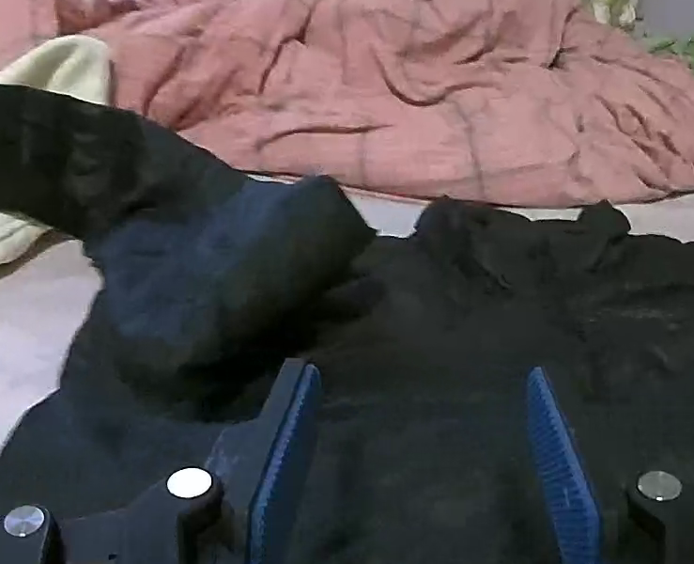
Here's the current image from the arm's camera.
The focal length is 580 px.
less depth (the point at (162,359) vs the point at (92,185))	point at (162,359)
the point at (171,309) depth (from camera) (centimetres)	28
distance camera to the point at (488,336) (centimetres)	33
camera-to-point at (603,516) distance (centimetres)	7
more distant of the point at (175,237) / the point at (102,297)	point at (175,237)
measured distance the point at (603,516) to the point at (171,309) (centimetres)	24
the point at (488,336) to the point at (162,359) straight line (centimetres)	18
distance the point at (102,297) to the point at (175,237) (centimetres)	8
